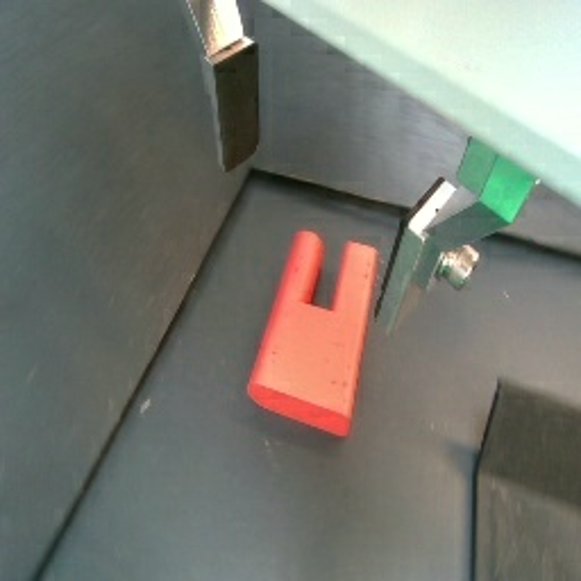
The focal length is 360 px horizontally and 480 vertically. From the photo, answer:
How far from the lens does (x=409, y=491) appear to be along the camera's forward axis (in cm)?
19.8

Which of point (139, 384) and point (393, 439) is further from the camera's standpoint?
point (139, 384)

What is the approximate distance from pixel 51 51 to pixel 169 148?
0.273 ft

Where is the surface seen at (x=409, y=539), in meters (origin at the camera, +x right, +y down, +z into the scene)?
(0.067, 0.098, 0.187)

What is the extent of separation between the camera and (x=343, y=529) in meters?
0.190

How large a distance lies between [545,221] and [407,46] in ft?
0.859

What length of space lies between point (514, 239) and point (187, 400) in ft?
0.857

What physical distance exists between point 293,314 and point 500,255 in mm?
173

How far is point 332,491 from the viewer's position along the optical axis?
0.200 m

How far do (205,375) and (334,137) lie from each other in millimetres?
183

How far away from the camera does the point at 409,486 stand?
19.9 cm

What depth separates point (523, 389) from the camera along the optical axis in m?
0.183

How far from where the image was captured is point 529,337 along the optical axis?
0.791ft

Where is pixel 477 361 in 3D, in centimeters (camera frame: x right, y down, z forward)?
(12.9, 3.4, 23.4)

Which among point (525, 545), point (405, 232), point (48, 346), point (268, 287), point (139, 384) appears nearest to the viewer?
point (405, 232)

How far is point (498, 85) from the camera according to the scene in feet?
0.200

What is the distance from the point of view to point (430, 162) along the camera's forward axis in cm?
28.5

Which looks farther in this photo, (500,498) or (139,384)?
(139,384)

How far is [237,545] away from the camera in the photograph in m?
0.189

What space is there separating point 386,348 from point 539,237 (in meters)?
0.140

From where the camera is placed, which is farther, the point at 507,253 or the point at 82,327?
the point at 507,253

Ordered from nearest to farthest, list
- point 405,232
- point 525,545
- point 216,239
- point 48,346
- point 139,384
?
point 405,232, point 525,545, point 48,346, point 139,384, point 216,239

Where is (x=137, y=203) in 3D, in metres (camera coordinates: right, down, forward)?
(-0.102, -0.047, 0.247)
